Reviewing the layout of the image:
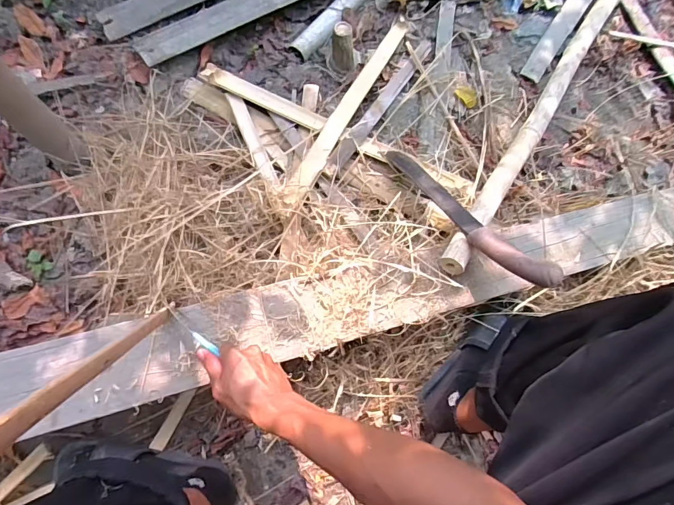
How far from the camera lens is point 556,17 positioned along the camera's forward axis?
0.977 m

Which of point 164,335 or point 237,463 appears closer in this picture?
point 164,335

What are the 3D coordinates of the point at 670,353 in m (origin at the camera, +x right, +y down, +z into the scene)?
(0.250, 0.076, 0.303)

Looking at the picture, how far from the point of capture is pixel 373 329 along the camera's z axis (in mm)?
597

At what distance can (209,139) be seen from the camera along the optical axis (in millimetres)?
846

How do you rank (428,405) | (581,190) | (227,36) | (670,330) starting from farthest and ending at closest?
1. (227,36)
2. (581,190)
3. (428,405)
4. (670,330)

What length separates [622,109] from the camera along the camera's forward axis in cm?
93.5

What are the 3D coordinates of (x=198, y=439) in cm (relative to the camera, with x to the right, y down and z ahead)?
(-22.2, 30.3, 67.7)

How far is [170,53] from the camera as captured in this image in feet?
2.843

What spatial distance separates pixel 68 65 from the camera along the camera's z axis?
0.893 metres

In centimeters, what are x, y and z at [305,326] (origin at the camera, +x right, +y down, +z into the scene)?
(-4.3, 10.5, 58.6)

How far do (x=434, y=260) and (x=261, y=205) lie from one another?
299 mm

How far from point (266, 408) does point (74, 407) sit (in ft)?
0.906

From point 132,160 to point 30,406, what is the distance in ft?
1.916

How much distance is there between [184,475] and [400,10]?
102.4cm

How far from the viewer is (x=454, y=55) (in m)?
0.924

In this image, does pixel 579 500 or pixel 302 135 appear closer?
pixel 579 500

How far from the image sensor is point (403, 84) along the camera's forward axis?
890mm

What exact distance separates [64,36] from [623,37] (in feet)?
4.155

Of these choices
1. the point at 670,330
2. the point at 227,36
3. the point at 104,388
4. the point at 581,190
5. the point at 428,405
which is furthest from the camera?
the point at 227,36

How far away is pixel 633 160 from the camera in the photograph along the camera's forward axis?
2.805ft

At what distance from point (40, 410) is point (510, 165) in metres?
0.694

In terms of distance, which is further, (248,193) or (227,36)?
(227,36)
